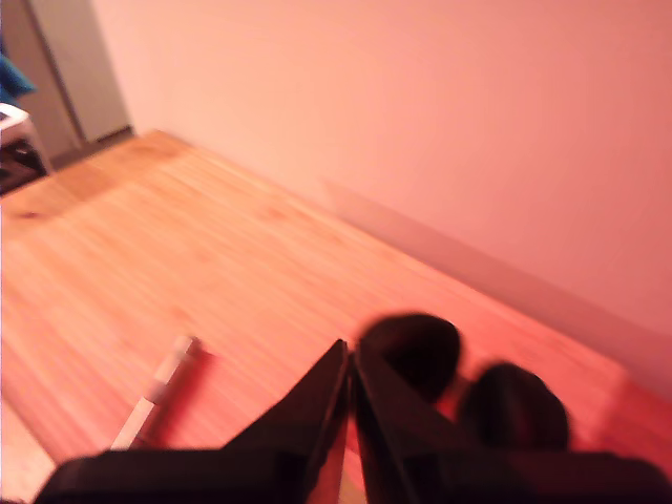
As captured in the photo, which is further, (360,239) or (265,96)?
(265,96)

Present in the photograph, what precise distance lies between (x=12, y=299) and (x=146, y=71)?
0.511 meters

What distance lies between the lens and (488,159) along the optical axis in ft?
1.471

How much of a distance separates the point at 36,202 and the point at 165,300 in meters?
0.458

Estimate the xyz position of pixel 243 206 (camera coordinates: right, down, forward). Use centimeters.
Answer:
(-9.4, -4.3, 45.3)

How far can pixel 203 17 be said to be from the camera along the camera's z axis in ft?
1.961

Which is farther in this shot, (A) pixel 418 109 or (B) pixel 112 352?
(A) pixel 418 109

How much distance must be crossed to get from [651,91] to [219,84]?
51.0 centimetres

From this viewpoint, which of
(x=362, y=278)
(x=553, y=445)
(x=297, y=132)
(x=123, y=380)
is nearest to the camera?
(x=553, y=445)

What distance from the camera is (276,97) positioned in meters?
0.588

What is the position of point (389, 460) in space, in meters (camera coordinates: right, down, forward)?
(0.008, 0.036, 0.083)

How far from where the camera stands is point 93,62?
1764mm

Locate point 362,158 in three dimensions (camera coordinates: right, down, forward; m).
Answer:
(0.024, -0.108, 0.550)

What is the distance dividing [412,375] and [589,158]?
0.242 metres

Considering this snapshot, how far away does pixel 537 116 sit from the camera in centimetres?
39.7

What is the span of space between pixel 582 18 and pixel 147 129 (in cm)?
73.5

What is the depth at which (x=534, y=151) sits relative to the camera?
41.5cm

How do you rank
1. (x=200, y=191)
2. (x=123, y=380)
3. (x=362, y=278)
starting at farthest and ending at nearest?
(x=200, y=191), (x=362, y=278), (x=123, y=380)

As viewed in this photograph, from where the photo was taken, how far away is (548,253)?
45.4 centimetres

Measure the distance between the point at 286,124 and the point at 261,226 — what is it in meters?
0.221

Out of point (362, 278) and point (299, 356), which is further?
point (362, 278)

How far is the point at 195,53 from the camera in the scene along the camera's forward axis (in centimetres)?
64.7

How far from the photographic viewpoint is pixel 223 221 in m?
0.437
